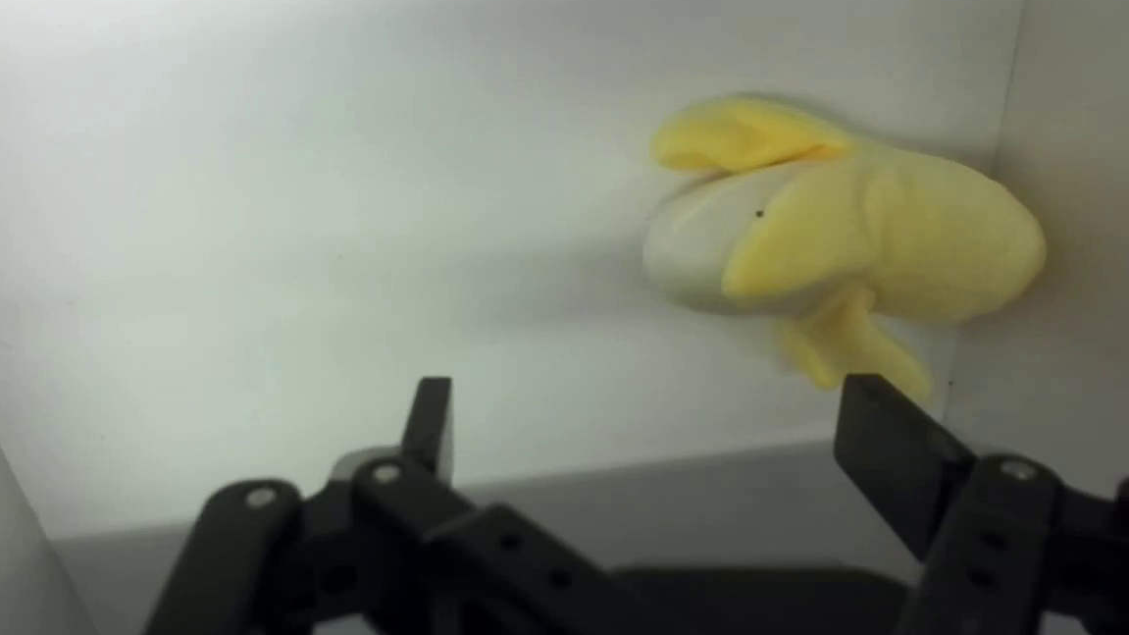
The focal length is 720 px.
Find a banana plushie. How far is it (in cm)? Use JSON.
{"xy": [854, 234], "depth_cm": 19.6}
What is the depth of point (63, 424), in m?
0.270
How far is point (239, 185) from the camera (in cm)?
23.6
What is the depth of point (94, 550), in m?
0.297
